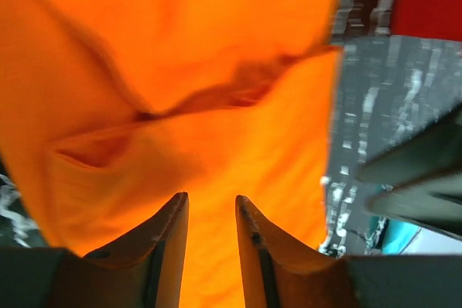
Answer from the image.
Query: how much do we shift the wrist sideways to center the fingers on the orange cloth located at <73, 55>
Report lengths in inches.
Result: Just about 2.2 inches left.
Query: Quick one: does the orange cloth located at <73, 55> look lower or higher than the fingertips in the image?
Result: The orange cloth located at <73, 55> is higher in the image.
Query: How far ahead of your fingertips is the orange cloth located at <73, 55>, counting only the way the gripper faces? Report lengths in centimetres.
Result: The orange cloth located at <73, 55> is 2.9 centimetres ahead.
